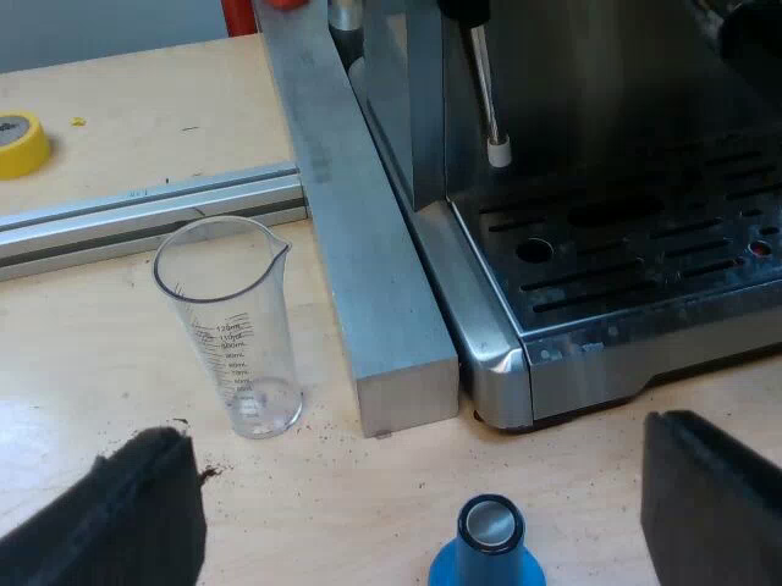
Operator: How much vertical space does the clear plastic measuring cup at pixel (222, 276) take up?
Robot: 11.3 cm
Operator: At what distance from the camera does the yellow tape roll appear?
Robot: 54.0 cm
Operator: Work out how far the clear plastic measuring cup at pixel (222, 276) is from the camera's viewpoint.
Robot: 34.2 cm
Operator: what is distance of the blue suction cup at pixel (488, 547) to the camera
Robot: 26.5 cm
